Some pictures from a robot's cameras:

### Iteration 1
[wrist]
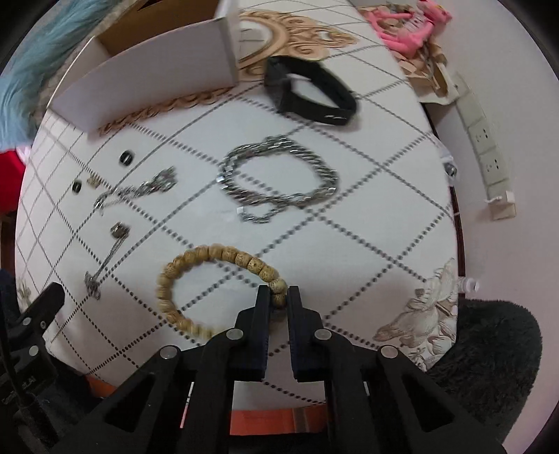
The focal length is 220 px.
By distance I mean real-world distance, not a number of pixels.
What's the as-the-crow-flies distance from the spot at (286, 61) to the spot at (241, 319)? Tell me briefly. That's roughly 17.9 cm.

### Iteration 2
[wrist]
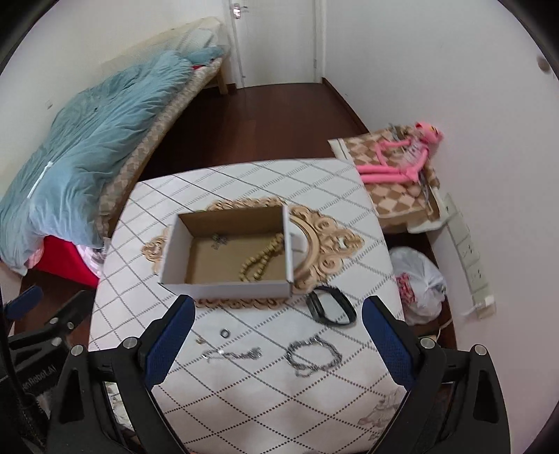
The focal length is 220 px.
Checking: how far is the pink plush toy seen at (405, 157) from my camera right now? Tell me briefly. That's 67.1 cm.
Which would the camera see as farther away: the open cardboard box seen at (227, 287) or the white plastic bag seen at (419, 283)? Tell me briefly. The white plastic bag is farther.

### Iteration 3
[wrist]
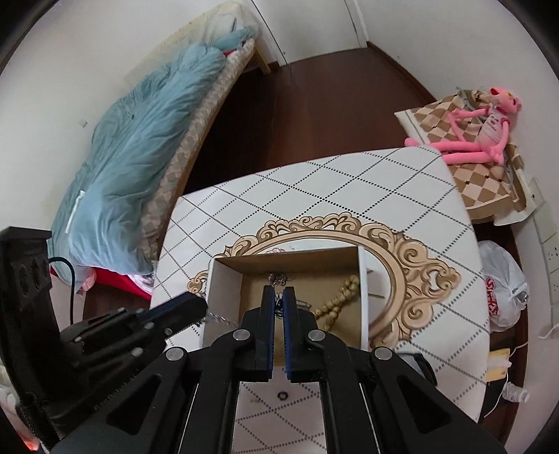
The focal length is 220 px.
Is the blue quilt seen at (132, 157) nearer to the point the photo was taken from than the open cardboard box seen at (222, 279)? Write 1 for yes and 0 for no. 0
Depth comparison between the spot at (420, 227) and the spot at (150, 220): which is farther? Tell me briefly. The spot at (150, 220) is more distant.
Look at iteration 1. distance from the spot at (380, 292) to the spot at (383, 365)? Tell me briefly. Estimated: 7.6 cm.

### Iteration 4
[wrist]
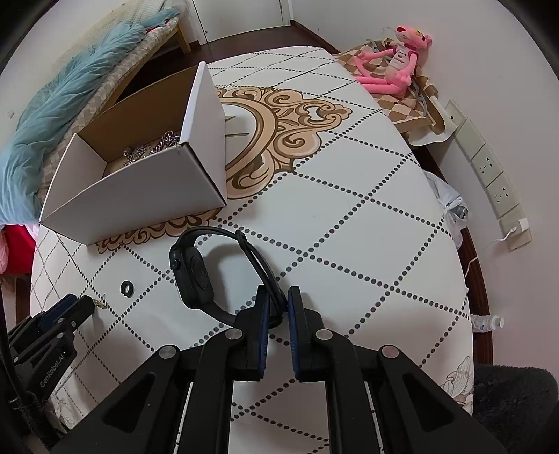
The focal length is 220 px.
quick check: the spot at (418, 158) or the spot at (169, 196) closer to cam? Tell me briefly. Looks like the spot at (169, 196).
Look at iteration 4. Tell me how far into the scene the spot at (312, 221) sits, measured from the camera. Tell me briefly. Estimated at 14.7 cm.

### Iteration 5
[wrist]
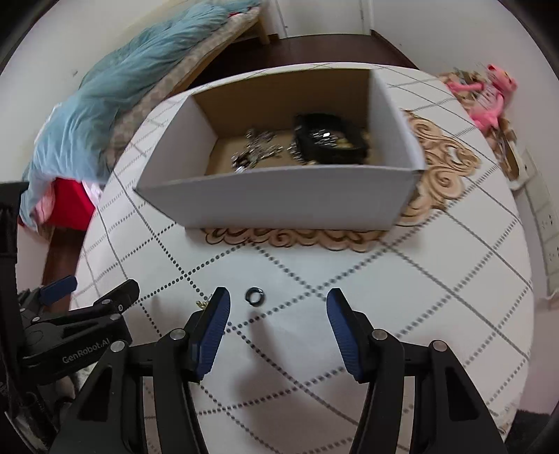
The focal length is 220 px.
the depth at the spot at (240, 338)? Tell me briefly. It's roughly 14.0 cm from the lens.
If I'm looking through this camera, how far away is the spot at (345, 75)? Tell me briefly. About 13.6 cm from the camera.
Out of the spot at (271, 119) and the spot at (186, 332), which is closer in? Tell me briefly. The spot at (186, 332) is nearer.
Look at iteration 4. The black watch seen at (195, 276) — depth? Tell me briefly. About 11.5 cm from the camera.

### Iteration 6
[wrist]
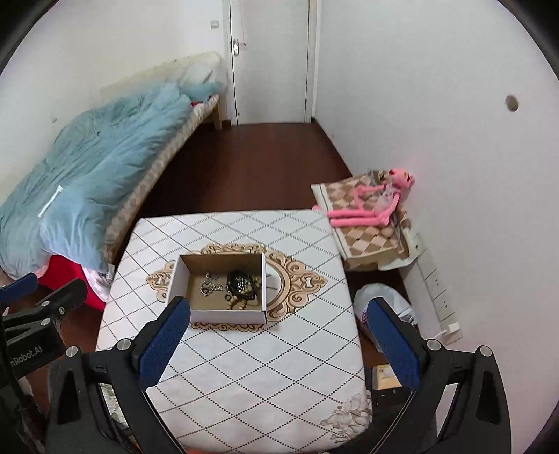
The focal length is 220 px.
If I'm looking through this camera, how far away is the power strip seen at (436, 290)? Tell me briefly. Estimated at 59.1 cm.
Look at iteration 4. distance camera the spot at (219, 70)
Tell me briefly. Maybe 25.1 cm.
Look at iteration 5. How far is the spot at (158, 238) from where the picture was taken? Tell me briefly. 19.2 cm or so.
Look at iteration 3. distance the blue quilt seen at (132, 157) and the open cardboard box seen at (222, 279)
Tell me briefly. The distance is about 49.3 cm.
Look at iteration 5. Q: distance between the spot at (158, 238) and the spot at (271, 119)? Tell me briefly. Best guess: 16.5 cm.
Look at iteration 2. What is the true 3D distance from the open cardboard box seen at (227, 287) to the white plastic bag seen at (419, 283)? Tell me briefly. My estimate is 58.5 cm.
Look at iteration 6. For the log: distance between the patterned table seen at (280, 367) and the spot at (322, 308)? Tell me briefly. They're about 14.2 cm apart.
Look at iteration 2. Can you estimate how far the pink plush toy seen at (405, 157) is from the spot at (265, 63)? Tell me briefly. Best guess: 191.7 cm.
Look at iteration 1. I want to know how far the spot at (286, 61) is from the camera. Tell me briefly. Somewhere near 12.6 cm.
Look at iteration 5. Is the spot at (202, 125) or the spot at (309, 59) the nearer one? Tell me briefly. The spot at (202, 125), it seems.
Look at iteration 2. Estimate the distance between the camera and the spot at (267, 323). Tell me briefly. The depth is 28.9 cm.
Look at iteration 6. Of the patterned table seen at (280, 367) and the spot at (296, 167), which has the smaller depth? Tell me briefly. The patterned table seen at (280, 367) sits closer.
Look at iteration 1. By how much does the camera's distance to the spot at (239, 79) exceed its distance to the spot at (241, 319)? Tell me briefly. by 5.0 cm
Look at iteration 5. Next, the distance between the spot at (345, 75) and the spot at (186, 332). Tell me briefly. Best guess: 20.8 cm.
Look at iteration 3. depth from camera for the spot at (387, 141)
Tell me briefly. Its depth is about 85.1 cm.
